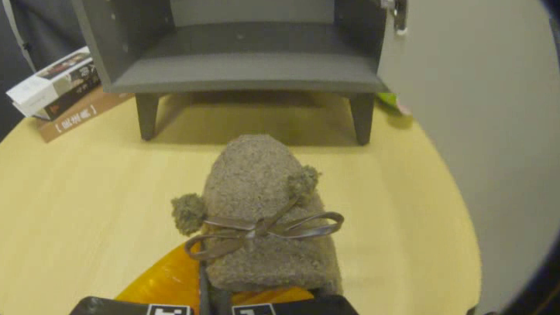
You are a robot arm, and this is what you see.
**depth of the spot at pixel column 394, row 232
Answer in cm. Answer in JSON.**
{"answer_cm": 27.8}

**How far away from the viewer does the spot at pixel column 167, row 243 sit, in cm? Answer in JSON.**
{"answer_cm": 25.6}

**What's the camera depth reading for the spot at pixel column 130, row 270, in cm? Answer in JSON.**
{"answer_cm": 22.2}

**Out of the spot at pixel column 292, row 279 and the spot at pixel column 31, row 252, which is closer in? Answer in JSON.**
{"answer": "spot at pixel column 292, row 279"}

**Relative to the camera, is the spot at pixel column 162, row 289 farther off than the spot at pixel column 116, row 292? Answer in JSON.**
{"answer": false}

